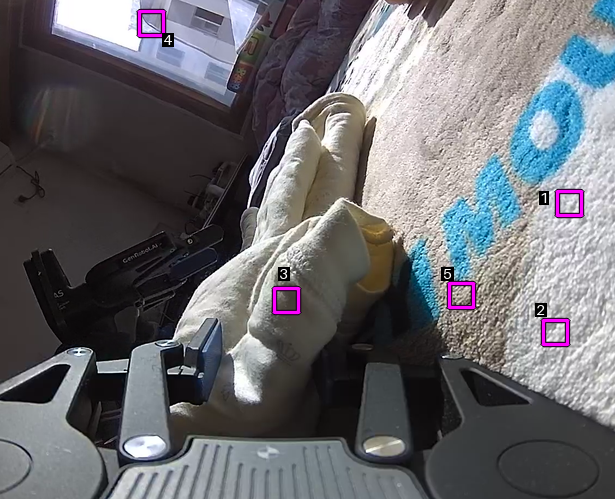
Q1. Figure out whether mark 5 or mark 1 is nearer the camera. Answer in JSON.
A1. {"answer": "mark 1"}

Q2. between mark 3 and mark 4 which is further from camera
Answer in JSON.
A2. {"answer": "mark 4"}

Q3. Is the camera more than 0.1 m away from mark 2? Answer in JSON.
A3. {"answer": false}

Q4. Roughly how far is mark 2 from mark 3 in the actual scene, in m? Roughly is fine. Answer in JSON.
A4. {"answer_m": 0.07}

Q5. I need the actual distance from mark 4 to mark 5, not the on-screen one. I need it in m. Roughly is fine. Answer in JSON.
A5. {"answer_m": 2.19}

